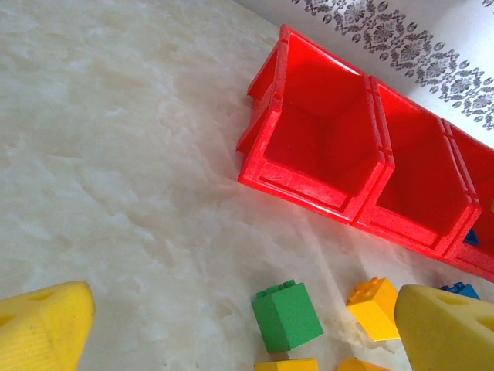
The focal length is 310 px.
Query: If the image were flipped left-to-right, on which side of the yellow brick @ [373, 299] would the green lego @ [287, 318] be, right or left?
Result: Right.
Query: If a text caption were centered exactly between the yellow brick @ [373, 299] and the green lego @ [287, 318], on which side of the caption would the green lego @ [287, 318] be: right or left?
Result: Left.
